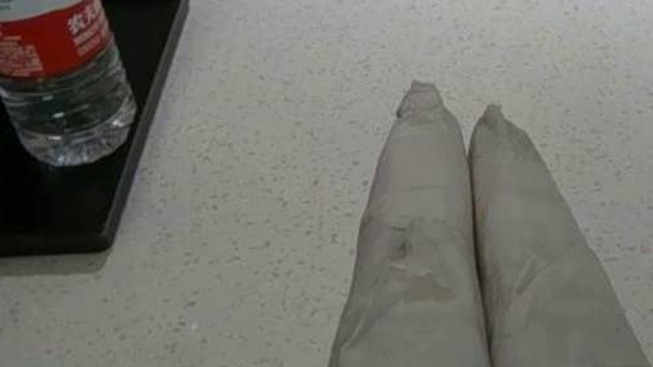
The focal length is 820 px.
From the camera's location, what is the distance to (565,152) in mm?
412

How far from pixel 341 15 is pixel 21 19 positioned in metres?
0.20

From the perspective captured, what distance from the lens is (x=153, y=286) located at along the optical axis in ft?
1.23

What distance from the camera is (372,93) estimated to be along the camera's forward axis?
0.46 metres

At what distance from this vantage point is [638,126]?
0.42 metres

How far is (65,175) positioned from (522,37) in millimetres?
272

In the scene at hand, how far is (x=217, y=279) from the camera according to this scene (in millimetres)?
374

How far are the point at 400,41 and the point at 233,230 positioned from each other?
6.81 inches

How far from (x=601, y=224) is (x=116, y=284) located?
22.7 centimetres

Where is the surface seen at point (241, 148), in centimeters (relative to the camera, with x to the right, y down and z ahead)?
(-4.5, -1.8, 44.0)

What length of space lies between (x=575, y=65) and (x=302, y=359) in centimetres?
24.4

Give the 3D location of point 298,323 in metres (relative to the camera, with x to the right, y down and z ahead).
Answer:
(-0.012, 0.060, 0.351)

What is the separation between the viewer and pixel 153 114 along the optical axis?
0.47 metres

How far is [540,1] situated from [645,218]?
0.633 ft

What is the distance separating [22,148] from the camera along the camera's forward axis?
1.487ft

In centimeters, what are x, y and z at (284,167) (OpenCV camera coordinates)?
(-2.1, -0.8, 42.4)

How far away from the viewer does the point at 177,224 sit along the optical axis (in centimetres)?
40.3

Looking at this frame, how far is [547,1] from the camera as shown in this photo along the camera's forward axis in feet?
1.68

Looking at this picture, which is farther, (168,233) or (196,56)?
(196,56)
